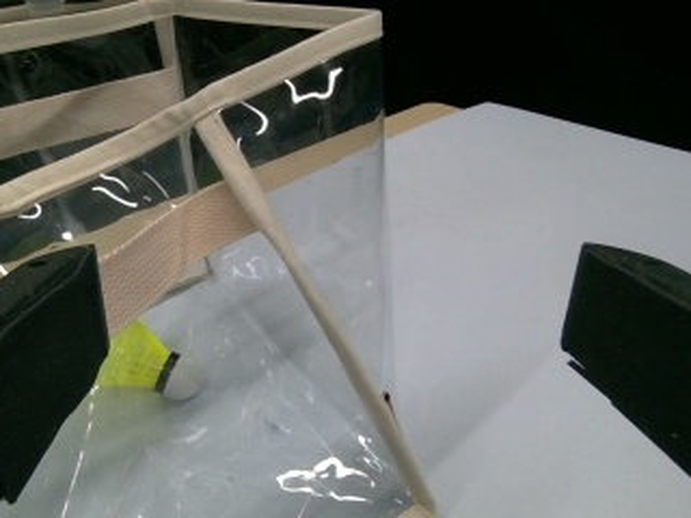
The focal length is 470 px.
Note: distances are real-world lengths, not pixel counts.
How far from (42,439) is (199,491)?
0.639 ft

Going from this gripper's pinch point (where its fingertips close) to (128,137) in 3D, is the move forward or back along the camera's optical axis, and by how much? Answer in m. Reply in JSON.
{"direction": "forward", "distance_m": 0.064}

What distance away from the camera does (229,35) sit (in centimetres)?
26.3

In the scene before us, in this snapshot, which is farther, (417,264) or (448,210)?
(448,210)

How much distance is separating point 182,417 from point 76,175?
16.5 centimetres

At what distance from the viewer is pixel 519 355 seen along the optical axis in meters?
0.312

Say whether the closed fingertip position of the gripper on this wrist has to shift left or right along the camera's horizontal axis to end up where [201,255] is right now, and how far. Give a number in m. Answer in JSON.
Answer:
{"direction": "left", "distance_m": 0.059}

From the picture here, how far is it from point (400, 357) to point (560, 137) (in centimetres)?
41.3

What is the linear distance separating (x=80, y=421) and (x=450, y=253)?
0.297 meters

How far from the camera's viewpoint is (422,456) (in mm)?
254

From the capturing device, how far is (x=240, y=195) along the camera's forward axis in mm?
177

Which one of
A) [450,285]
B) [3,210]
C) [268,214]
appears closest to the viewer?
[3,210]

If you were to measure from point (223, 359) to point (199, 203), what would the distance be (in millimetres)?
149

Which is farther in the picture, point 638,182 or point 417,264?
point 638,182

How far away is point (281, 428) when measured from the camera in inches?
10.45

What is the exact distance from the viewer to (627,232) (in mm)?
422

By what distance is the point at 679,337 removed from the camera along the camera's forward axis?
0.073 m

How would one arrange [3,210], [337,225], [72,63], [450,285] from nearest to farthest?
[3,210]
[72,63]
[450,285]
[337,225]

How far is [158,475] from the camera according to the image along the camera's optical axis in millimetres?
241

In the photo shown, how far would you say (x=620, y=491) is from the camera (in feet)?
0.794

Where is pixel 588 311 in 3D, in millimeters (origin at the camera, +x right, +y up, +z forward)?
(44, -10, 90)

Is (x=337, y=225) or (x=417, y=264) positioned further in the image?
(x=337, y=225)

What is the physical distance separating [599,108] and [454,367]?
37.74 inches

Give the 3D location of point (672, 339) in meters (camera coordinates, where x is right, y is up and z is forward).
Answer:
(0.049, -0.012, 0.074)

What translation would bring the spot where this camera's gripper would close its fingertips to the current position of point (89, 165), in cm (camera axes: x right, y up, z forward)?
(-9.4, 3.7, 5.3)

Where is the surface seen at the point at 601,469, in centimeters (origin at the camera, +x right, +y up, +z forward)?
(13.0, -10.8, 25.1)

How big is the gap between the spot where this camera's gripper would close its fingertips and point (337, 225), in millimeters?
322
